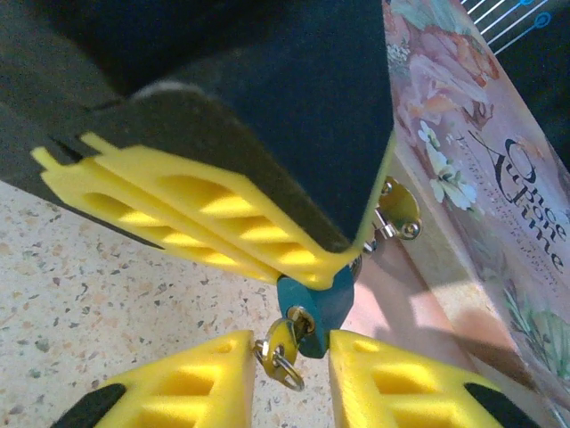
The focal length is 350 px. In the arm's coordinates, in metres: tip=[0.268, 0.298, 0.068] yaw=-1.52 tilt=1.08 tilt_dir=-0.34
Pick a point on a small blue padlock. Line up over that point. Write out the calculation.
Small blue padlock: pixel (329, 305)
Where the gripper would land: (291, 347)
Error right in the image ≈ 0.002 m
Error up in the image ≈ 0.009 m
Image right, in the arm's axes = (cos(yaw), sin(yaw)) = (cos(-1.52), sin(-1.52)) = (0.051, -0.999)
Image up, in the arm's axes = (-sin(yaw), cos(yaw)) = (0.999, 0.051)
Move = error right × image right + error up × image up = 0.002 × (0.051, -0.999) + 0.009 × (0.999, 0.051) = (0.009, -0.002) m
New position = tip + move = (0.268, 0.298) + (0.009, -0.002) = (0.277, 0.296) m
Length of the move = √(0.009² + (-0.002)²) = 0.009 m
Lined up before the move (within 0.02 m)? 0.009 < 0.02, so yes
